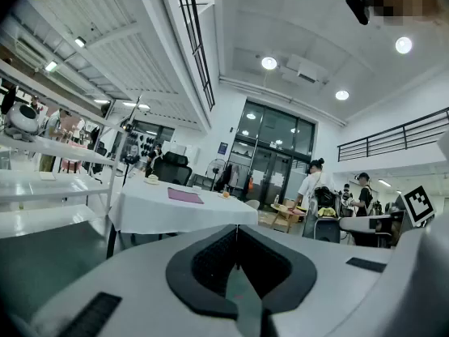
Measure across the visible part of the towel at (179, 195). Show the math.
True size ≈ 29.1 cm
Opposite edges: (167, 192), (201, 200)
Size in the image = √((201 − 167)² + (200 − 192)²) = 35 px
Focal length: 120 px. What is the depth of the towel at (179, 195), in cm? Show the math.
Depth = focal length × true size ÷ size in the image = 120 × 29.1 ÷ 35 = 99.8 cm
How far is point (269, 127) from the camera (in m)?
5.199
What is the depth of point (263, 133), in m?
5.137
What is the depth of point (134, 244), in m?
0.939
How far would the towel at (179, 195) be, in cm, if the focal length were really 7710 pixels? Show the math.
Depth = focal length × true size ÷ size in the image = 7710 × 29.1 ÷ 35 = 6410.3 cm
